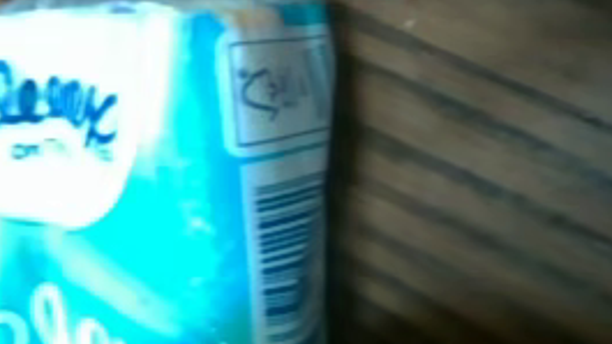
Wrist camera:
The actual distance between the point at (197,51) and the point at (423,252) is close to 4 cm.
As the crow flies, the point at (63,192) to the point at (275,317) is 3 cm.
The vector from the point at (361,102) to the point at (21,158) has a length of 4 cm.
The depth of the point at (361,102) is 9 cm.
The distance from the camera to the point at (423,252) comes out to 9 cm.
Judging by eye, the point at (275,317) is 8 cm from the camera.
